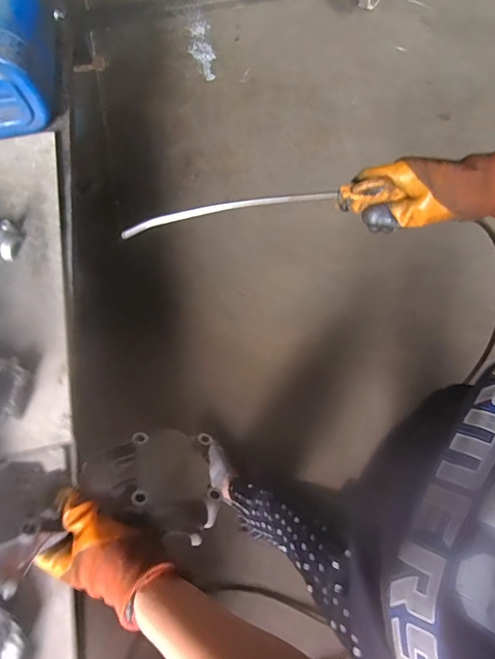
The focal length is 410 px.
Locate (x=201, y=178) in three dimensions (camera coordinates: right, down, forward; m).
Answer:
(-0.178, -0.611, 1.618)

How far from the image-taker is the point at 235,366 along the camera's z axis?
1.461m

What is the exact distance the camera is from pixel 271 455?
1427 mm

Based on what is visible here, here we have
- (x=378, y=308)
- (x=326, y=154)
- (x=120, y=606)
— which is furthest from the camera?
(x=326, y=154)

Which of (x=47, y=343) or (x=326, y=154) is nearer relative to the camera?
(x=47, y=343)

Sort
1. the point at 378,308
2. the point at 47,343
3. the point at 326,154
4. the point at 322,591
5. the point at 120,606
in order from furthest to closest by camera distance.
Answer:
the point at 326,154
the point at 378,308
the point at 47,343
the point at 322,591
the point at 120,606

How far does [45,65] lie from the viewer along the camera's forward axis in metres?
1.017

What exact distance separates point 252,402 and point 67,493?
41.31 inches

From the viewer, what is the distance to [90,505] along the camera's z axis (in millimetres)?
434

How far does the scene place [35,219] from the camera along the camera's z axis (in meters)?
1.001

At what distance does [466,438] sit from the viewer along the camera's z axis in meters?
0.246

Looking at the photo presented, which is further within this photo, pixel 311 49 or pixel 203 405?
pixel 311 49

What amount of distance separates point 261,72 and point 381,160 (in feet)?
2.139

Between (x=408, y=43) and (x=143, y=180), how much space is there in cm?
138.4

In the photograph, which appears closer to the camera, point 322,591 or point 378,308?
point 322,591

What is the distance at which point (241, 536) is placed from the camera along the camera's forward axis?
3.792ft

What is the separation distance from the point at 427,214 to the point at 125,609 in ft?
1.503

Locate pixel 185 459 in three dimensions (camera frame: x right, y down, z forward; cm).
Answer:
(-7.3, 15.5, 52.3)

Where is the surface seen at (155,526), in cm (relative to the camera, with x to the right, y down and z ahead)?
(-9.2, 20.0, 44.7)

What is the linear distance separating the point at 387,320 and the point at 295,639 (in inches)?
36.05

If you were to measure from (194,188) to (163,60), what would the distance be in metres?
0.729

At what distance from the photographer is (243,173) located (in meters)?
1.649

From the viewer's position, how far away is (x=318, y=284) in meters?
1.428
